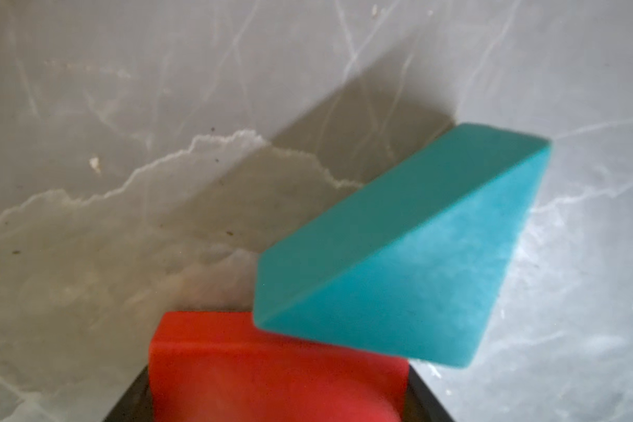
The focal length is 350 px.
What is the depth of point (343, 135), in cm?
8.1
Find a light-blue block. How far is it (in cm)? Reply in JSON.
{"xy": [386, 279], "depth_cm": 5.9}
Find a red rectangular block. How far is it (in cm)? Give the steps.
Pixel: (254, 394)
Opposite edges: (150, 384), (405, 386)
Size in the image = √((405 − 150)² + (386 − 384)²) = 255 px
Physical size ≈ 5.7 cm
Depth = focal length × physical size / size in the image = 350 × 5.7 / 255 = 7.8 cm
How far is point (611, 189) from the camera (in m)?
0.082
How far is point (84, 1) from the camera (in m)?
0.077
